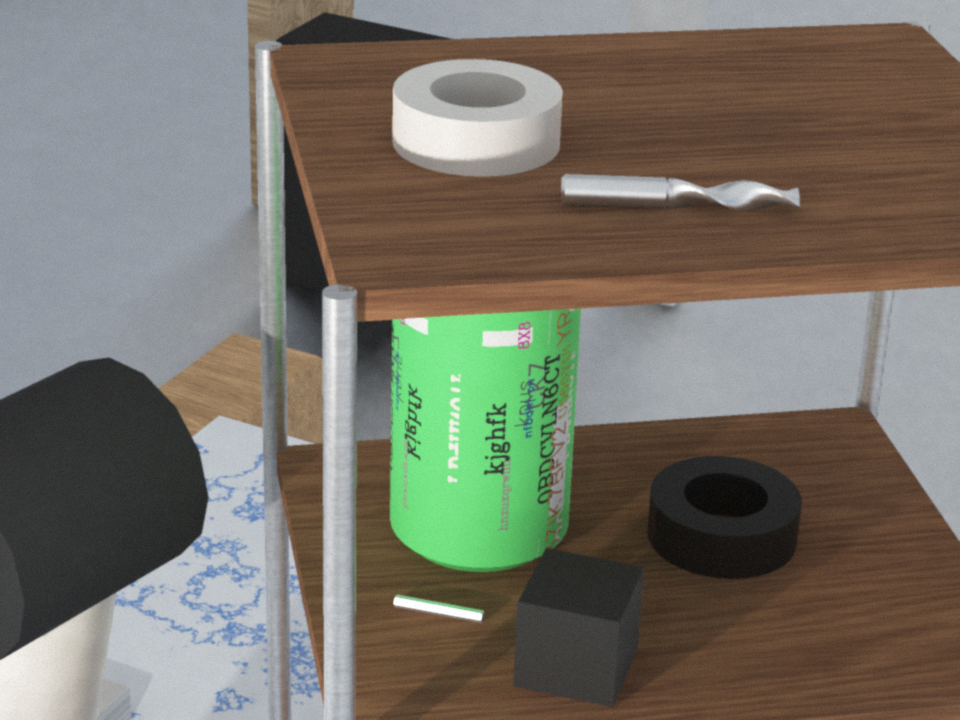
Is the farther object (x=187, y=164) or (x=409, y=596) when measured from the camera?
(x=187, y=164)

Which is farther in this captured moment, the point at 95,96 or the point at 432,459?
the point at 95,96

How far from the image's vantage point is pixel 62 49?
413.3 centimetres

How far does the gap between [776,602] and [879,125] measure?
179 mm

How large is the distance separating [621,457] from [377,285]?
10.83 inches

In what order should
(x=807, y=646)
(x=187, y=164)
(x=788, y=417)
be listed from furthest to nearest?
(x=187, y=164)
(x=788, y=417)
(x=807, y=646)

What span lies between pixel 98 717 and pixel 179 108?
2.729 m

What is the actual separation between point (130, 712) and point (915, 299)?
87.28 inches

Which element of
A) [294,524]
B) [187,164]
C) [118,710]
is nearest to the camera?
[294,524]

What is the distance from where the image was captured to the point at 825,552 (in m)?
0.834

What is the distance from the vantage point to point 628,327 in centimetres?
320.4

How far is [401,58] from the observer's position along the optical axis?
0.801 metres

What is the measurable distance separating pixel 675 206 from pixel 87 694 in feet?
1.006

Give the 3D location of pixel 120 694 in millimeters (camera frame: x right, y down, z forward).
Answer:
(-210, 196, 1280)

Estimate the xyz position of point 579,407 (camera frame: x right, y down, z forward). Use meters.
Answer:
(0.136, 0.065, 2.992)

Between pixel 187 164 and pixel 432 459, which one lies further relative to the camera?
pixel 187 164

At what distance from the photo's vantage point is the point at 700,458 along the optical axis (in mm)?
855

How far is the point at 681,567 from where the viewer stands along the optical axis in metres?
0.821

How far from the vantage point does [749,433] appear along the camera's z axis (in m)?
0.911

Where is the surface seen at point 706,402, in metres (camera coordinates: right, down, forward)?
(0.312, 0.059, 3.015)

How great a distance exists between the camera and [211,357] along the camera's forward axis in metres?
2.267

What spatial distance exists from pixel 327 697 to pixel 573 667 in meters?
0.092

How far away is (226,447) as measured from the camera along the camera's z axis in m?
1.576
